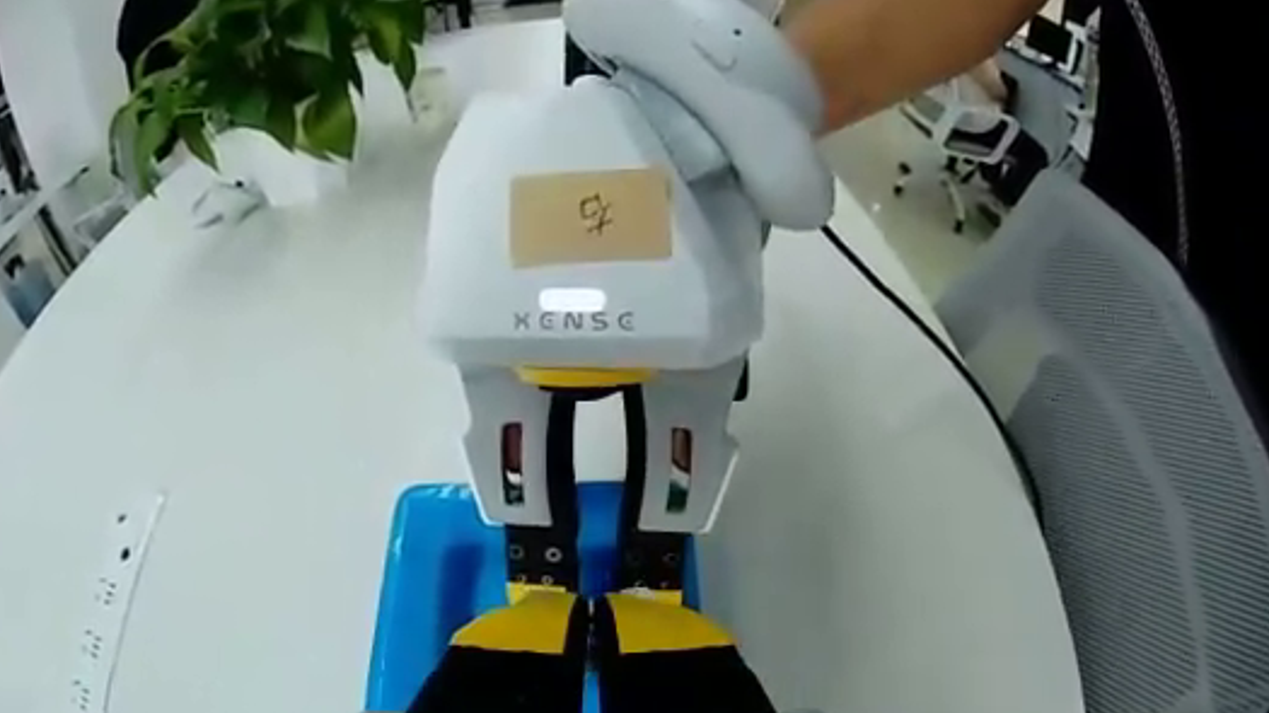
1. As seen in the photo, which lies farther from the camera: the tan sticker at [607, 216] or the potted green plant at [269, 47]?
The potted green plant
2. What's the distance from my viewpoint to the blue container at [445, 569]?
0.22 metres
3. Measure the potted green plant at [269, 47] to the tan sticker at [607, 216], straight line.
0.47 metres
